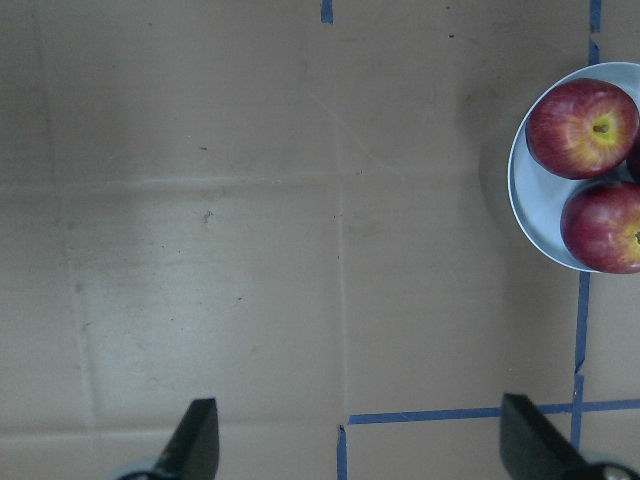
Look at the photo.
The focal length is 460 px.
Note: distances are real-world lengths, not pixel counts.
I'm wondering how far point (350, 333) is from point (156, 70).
29.6 centimetres.
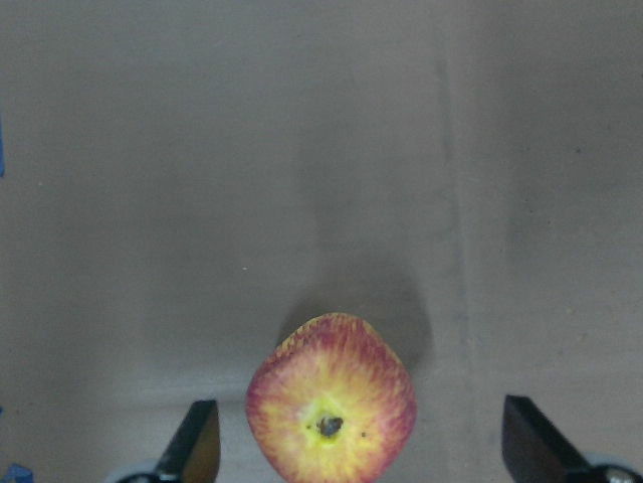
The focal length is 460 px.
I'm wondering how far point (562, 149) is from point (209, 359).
20.1 centimetres.
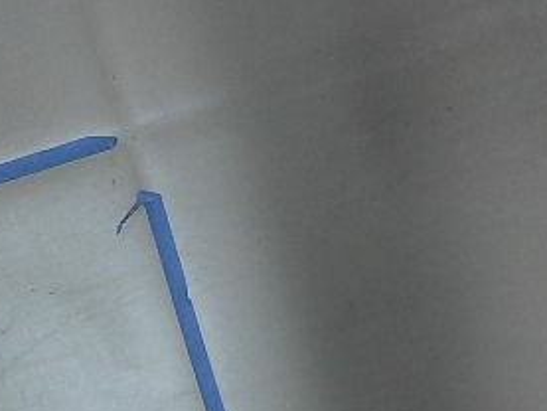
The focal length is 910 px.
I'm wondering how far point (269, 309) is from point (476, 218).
12.0 centimetres.
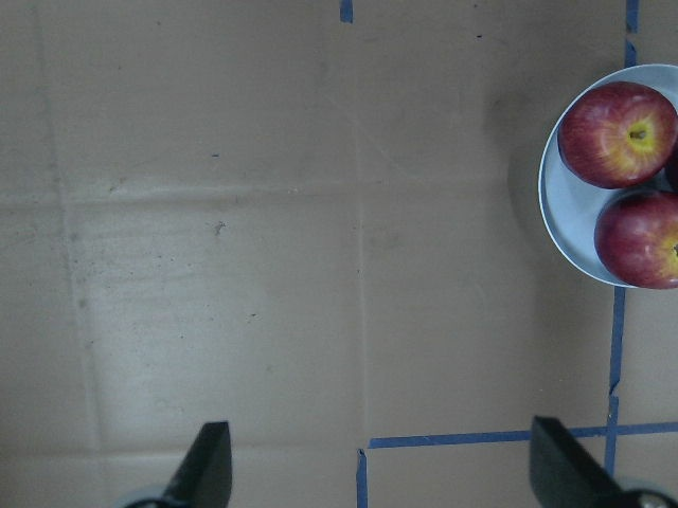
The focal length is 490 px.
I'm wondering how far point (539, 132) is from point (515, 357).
20.1 centimetres.
